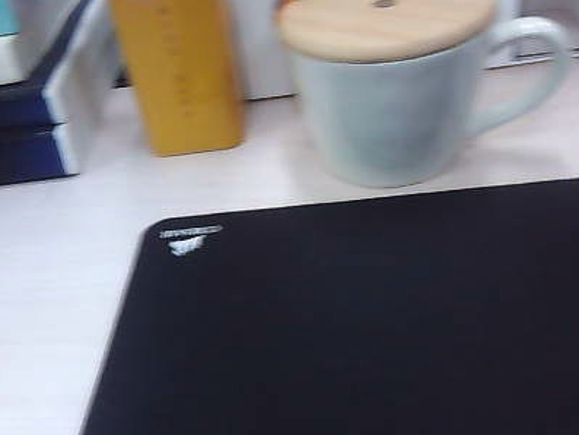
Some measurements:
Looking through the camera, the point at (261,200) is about 0.35 meters away.
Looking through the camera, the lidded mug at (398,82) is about 0.30 meters away.
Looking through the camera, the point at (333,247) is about 0.31 meters away.
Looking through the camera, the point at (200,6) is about 0.35 meters away.
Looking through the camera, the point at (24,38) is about 0.40 meters away.
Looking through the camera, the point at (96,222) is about 0.36 meters away.
